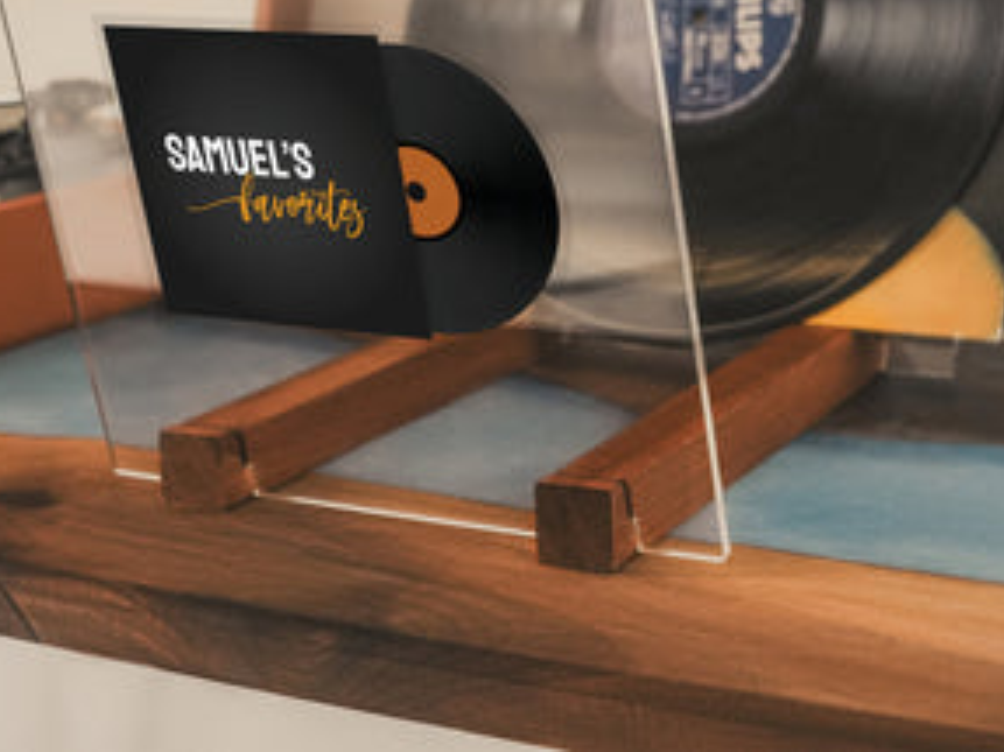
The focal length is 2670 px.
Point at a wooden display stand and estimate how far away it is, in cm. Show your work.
Pixel: (575, 491)
Endpoints: (162, 442), (876, 372)
Size in the image = √((876 − 162)² + (442 − 372)²) = 717 px
Physical size ≈ 28.3 cm
Depth = focal length × physical size ÷ size in the image = 2670 × 28.3 ÷ 717 = 105.4 cm
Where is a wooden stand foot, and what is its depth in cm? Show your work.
Pixel: (676, 445)
Endpoints: (540, 547), (869, 337)
Size in the image = √((869 − 540)² + (547 − 337)²) = 390 px
Physical size ≈ 14.7 cm
Depth = focal length × physical size ÷ size in the image = 2670 × 14.7 ÷ 390 = 100.6 cm
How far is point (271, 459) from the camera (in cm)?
106.1
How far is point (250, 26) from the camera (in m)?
1.026
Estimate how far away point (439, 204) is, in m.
1.000
